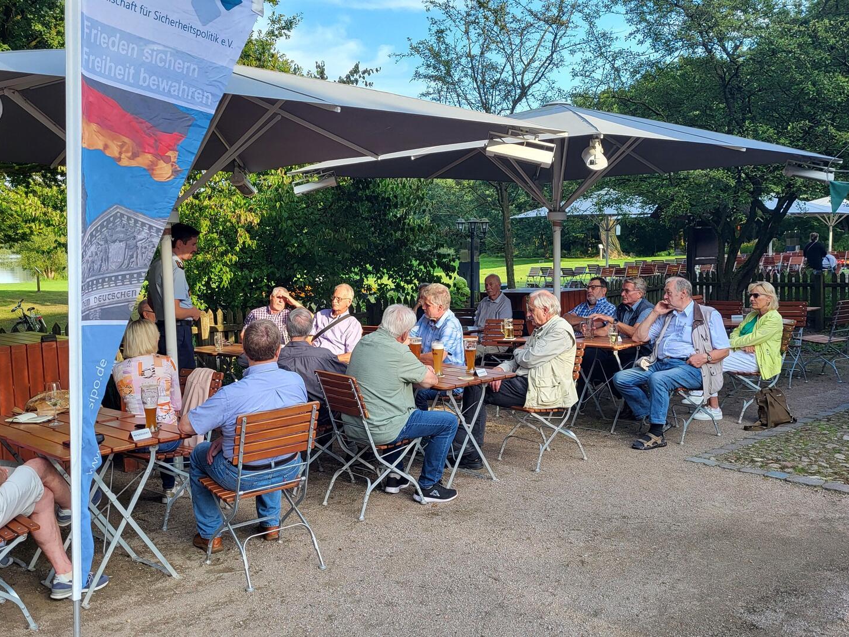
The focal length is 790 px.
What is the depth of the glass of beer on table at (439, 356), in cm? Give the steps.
Edges: (437, 340), (439, 375)
True span ~ 23.1 cm
Span in pixels = sqrt((439 - 437)**2 + (375 - 340)**2) = 35 px
Depth = focal length * true span / span in pixels = 790 * 23.1 / 35 = 521.4 cm
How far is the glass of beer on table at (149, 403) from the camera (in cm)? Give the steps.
Edges: (149, 379), (153, 434)
True span ~ 26.9 cm
Span in pixels = sqrt((153 - 149)**2 + (434 - 379)**2) = 55 px
Depth = focal length * true span / span in pixels = 790 * 26.9 / 55 = 386.4 cm
